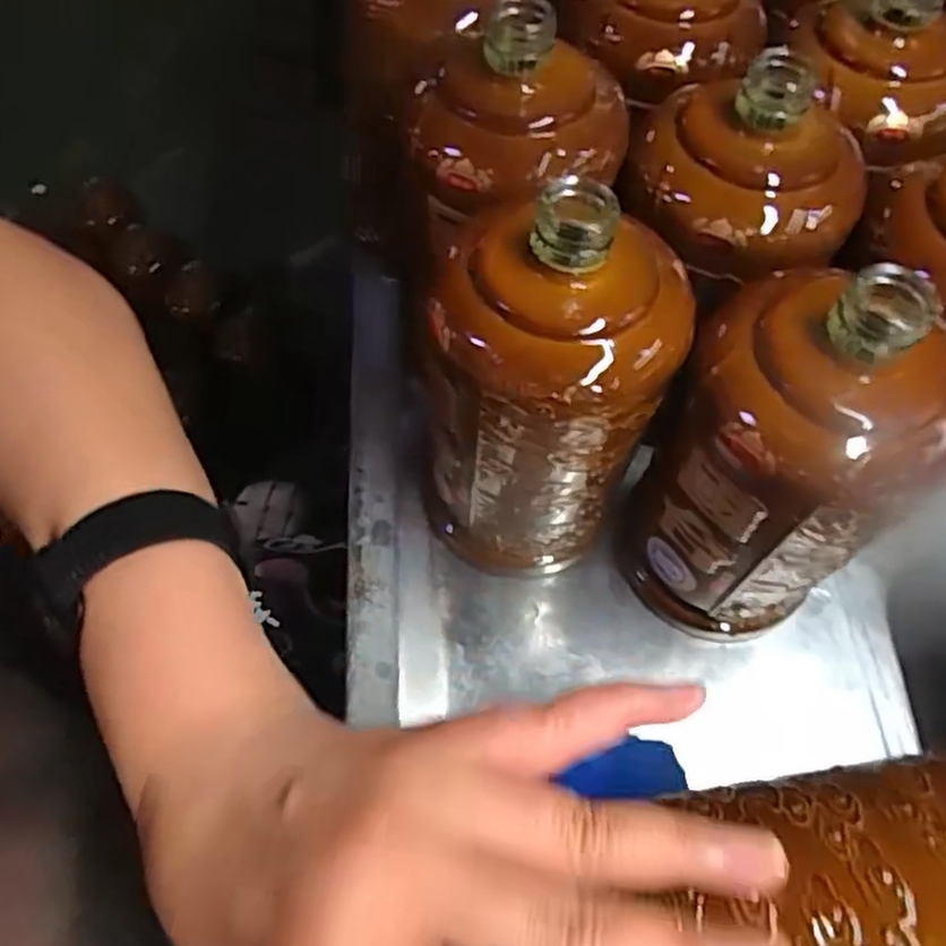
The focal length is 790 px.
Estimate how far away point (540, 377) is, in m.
0.275
